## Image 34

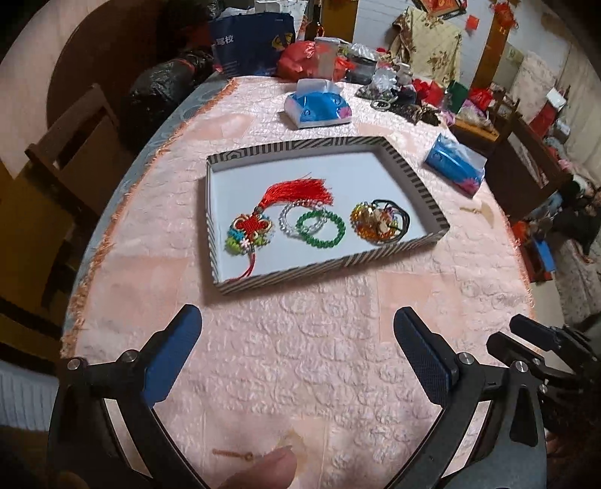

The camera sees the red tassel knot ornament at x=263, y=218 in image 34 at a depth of 32.0 centimetres.
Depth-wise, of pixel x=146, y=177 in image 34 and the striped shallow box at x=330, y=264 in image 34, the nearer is the striped shallow box at x=330, y=264 in image 34.
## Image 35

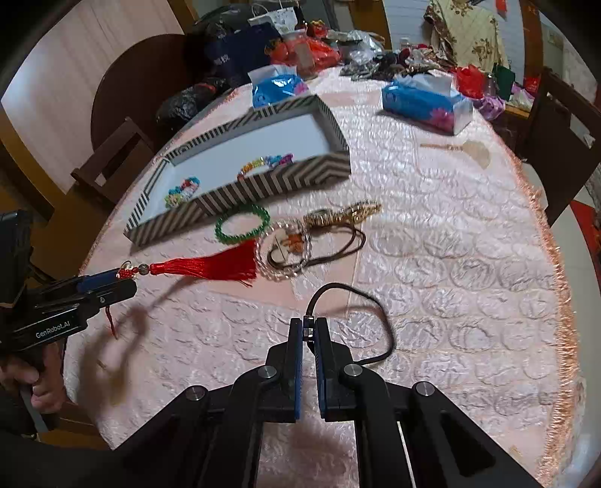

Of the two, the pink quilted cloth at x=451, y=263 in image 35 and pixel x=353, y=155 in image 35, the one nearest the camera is the pink quilted cloth at x=451, y=263 in image 35.
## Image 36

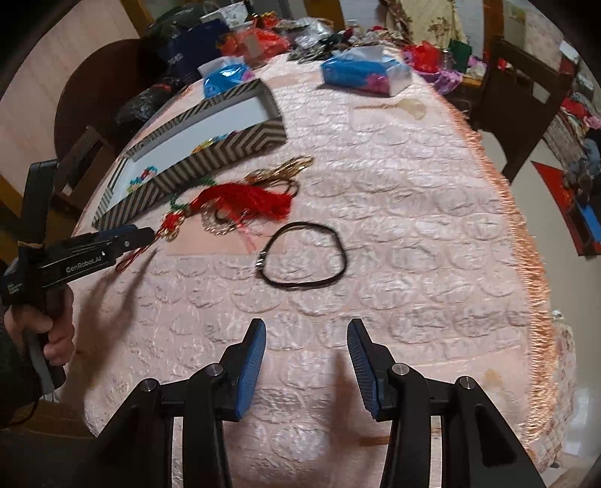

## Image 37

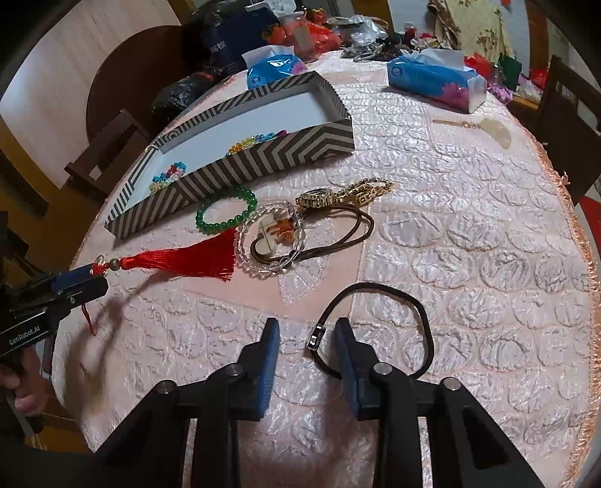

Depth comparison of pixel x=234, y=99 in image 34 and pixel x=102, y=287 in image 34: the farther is pixel x=234, y=99 in image 34.
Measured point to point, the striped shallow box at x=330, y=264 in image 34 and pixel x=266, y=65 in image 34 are 76.9 centimetres apart.
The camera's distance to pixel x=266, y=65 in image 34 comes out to 62.8 centimetres.
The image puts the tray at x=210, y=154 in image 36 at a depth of 23.3 centimetres.
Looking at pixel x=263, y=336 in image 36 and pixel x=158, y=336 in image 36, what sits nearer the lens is pixel x=263, y=336 in image 36.
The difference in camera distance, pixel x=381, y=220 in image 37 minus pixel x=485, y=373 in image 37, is 6.6 centimetres.
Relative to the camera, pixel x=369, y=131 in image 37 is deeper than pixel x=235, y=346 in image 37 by 7.1 centimetres.
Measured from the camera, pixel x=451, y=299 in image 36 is 13.7 centimetres away.
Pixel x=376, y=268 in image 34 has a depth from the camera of 29.1 centimetres.
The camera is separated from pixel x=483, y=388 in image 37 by 8.3 centimetres.
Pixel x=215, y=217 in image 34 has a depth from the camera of 31.6 centimetres.
